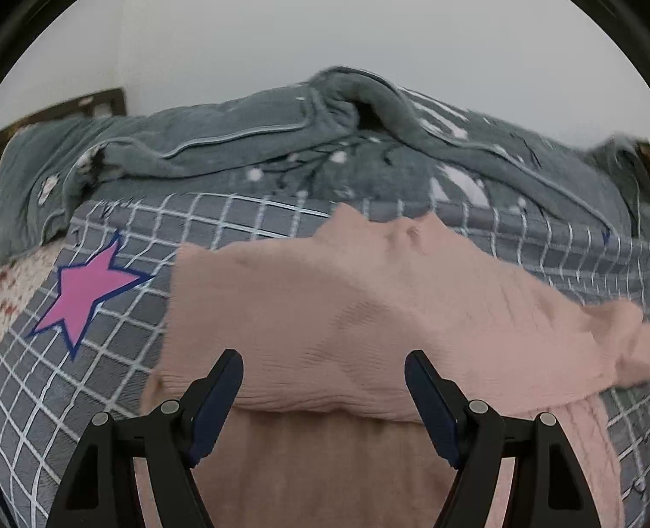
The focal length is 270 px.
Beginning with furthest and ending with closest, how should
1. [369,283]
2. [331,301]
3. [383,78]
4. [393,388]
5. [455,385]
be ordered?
1. [383,78]
2. [369,283]
3. [331,301]
4. [393,388]
5. [455,385]

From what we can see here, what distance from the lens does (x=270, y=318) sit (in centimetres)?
17.3

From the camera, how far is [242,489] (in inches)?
3.41

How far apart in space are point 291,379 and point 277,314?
54 mm

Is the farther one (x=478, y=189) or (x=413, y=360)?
(x=478, y=189)

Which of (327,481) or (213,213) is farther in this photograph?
(213,213)

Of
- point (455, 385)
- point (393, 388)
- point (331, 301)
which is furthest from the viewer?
point (331, 301)

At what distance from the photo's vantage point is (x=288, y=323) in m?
0.172

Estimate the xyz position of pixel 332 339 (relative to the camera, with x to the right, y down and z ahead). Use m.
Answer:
(0.005, 0.048, 0.166)

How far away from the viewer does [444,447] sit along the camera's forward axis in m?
0.062

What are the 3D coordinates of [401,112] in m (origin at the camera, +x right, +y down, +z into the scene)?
(0.099, -0.200, 0.297)

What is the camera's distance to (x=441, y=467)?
9.8 cm

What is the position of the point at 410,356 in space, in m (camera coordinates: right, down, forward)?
(0.036, 0.038, 0.101)

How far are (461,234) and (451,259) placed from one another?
0.068 meters

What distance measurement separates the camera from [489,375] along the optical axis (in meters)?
0.143

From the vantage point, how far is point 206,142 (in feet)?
1.016

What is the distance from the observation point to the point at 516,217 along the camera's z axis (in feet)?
0.893

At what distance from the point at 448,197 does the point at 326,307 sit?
218mm

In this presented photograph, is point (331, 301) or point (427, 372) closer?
point (427, 372)

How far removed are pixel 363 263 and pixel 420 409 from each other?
0.553 feet

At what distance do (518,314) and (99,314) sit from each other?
1.298 feet

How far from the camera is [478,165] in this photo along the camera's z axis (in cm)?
29.9

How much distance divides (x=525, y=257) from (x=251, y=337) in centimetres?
33.9
